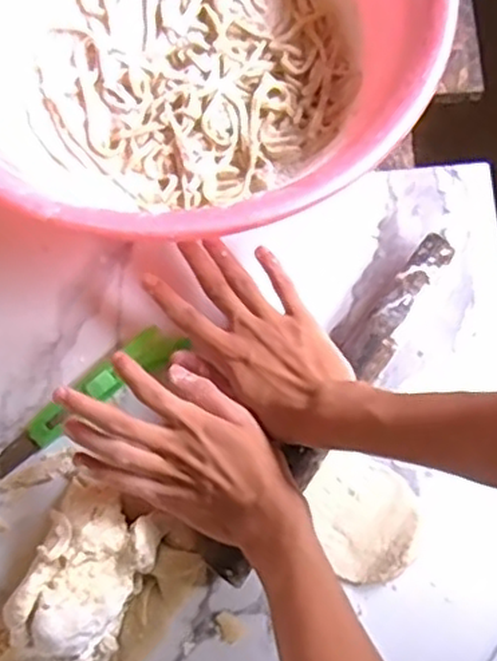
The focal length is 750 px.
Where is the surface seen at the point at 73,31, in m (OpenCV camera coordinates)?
(-0.154, -0.262, 0.664)

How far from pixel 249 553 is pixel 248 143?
330 millimetres

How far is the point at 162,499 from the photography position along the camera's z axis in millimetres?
519

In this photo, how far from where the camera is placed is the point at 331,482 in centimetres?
57.2

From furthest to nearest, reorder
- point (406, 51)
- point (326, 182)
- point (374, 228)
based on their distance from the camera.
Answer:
point (374, 228)
point (406, 51)
point (326, 182)

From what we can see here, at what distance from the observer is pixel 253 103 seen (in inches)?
24.72

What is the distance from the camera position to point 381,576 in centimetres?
55.2

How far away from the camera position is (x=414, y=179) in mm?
630

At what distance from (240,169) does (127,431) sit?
0.245 meters

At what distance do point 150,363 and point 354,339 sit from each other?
15.8 centimetres

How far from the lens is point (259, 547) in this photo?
47.3 cm

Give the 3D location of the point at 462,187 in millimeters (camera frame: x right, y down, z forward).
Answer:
(178, -118, 622)

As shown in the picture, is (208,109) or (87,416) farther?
(208,109)

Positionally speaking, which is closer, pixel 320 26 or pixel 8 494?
pixel 8 494

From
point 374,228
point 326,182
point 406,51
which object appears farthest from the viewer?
point 374,228

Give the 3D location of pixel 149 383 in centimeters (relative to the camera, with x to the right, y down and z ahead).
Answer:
(-6.7, 3.6, 50.7)

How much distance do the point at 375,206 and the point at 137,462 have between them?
0.959 ft

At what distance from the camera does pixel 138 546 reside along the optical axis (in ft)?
1.738

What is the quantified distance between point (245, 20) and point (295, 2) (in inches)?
2.05

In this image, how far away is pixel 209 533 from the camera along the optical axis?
0.517 metres

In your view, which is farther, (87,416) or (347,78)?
(347,78)

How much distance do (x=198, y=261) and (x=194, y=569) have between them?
0.231 m

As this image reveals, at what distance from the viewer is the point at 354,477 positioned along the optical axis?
572 millimetres
